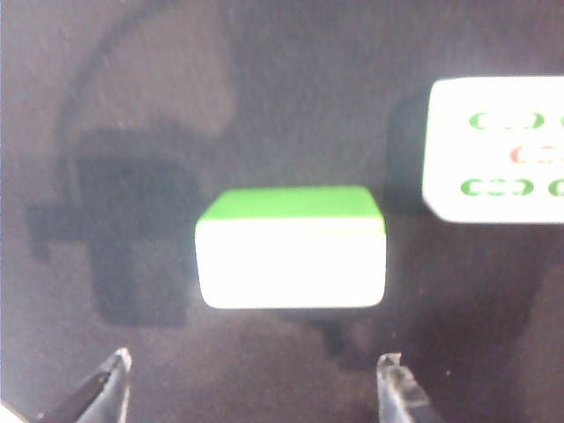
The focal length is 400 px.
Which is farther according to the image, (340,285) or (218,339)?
(218,339)

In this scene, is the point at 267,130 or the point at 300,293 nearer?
the point at 300,293

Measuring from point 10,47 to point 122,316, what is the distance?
0.294 feet

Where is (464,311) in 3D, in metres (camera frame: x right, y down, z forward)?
(0.056, 0.032, 0.129)

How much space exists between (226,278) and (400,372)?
4.4 centimetres

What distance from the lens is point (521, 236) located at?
12.1 centimetres

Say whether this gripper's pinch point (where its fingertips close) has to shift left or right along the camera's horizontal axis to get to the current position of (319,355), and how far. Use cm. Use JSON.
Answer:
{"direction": "right", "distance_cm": 2.0}

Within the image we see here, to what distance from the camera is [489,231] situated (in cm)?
12.1

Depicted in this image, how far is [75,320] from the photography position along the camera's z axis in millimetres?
140

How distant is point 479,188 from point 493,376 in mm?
76

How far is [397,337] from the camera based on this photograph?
0.134 metres

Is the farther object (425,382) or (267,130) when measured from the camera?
(425,382)

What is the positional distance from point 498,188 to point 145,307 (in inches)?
4.47

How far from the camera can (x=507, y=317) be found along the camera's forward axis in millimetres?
129

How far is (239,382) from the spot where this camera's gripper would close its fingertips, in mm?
54

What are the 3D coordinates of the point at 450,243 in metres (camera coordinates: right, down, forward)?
(0.049, 0.010, 0.123)

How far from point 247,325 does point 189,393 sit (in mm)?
36

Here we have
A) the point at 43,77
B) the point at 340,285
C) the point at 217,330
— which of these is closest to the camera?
the point at 340,285

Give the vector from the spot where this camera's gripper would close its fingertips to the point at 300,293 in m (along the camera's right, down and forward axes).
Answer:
(0.012, -0.019, 0.000)

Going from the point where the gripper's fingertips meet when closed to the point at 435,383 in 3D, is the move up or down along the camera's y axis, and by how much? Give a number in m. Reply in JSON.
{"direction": "down", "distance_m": 0.021}

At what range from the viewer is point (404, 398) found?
81mm

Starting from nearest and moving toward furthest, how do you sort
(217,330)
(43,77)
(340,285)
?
(340,285)
(43,77)
(217,330)

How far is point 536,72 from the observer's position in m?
0.107

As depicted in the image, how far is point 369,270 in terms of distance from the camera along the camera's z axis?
9.2cm

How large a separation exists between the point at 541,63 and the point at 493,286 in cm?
6.6

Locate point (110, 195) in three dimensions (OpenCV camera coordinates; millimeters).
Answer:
(-56, -5, 126)

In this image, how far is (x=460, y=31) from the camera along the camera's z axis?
0.348 feet
